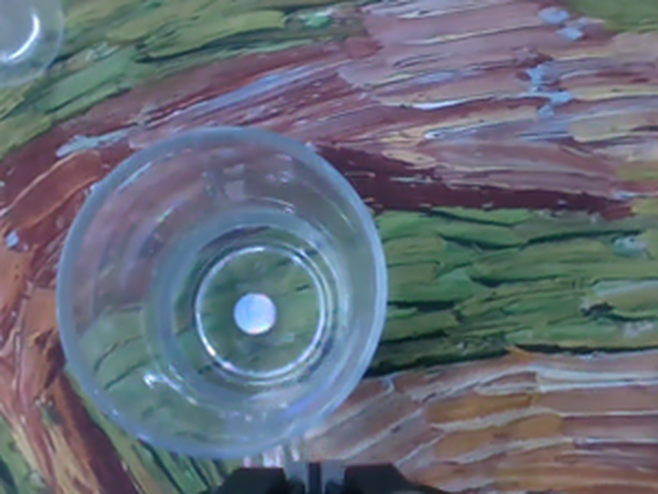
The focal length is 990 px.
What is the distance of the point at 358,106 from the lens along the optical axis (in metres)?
0.410

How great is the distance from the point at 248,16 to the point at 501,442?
0.203 metres

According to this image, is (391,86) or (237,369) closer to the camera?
(237,369)

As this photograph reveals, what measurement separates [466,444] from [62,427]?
159 millimetres

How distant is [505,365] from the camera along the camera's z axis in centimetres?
39.4

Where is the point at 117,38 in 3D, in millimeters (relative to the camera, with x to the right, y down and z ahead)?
(-90, -88, 417)

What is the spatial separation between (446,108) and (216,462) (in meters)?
0.170

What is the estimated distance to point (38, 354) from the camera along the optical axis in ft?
1.311

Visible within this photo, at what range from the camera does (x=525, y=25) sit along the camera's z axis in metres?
0.412

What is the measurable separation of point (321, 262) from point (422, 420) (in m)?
0.074

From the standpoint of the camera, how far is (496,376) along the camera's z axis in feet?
1.292

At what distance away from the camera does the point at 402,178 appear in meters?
0.405

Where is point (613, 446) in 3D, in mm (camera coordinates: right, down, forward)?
(110, 77, 389)

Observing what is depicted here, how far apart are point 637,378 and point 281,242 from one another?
149mm

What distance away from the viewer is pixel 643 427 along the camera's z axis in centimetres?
39.0

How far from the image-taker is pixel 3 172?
41.0 centimetres

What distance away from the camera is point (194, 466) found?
0.393m

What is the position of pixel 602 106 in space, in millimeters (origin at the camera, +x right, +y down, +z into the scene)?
(113, -58, 407)

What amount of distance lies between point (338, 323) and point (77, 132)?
138mm
